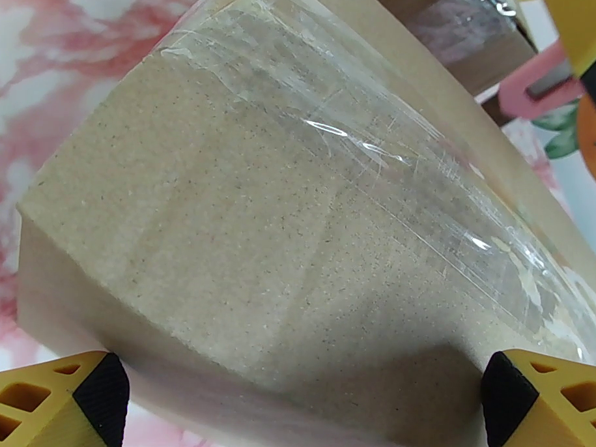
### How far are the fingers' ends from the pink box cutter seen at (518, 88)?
151 mm

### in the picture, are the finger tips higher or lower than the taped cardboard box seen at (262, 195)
Lower

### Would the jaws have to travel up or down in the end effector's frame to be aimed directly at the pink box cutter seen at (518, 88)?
Up

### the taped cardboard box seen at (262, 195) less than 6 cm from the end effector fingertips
Yes

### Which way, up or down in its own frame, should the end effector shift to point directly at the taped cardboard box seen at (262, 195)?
Up

